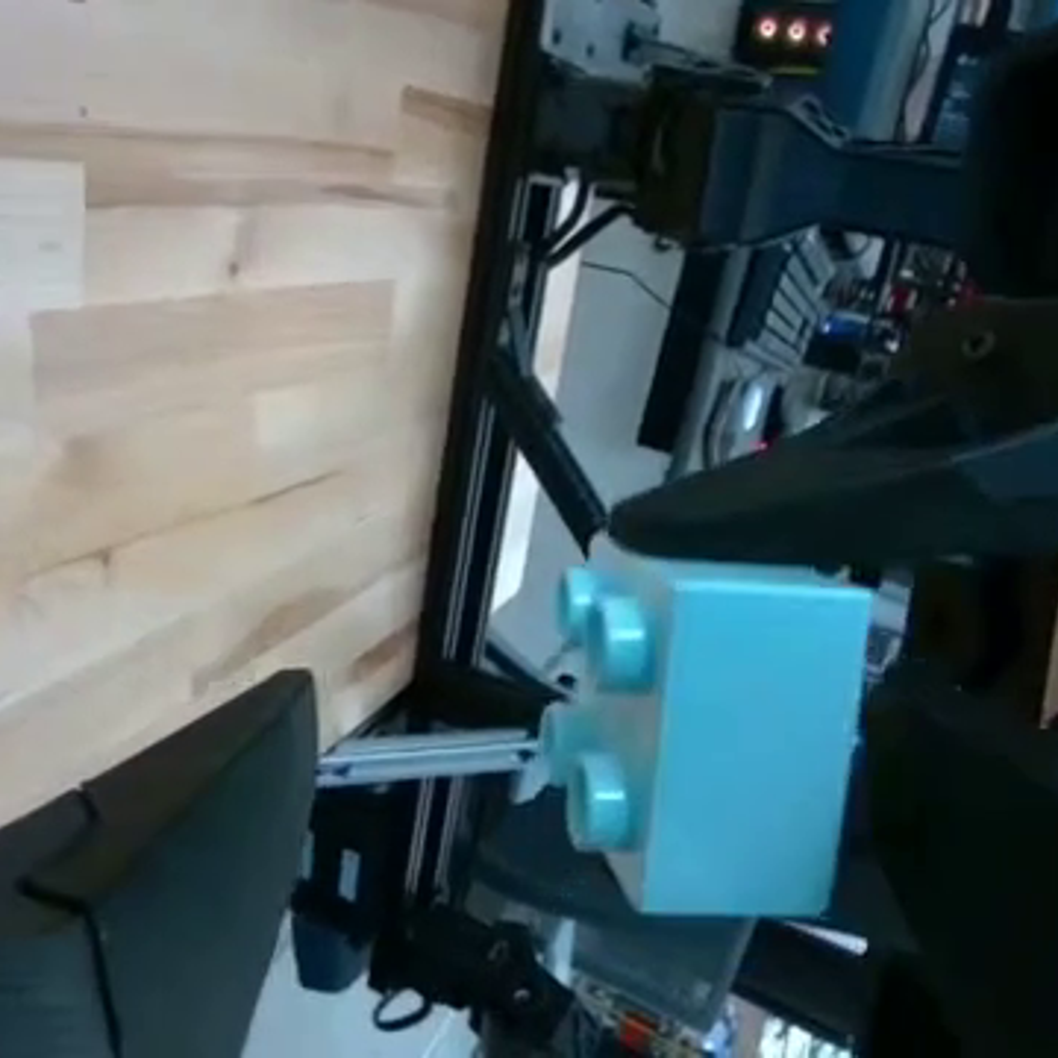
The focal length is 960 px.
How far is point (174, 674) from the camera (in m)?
0.406
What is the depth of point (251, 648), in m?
0.453
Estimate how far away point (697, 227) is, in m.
0.480
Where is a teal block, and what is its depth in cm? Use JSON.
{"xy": [715, 733], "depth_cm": 8.8}
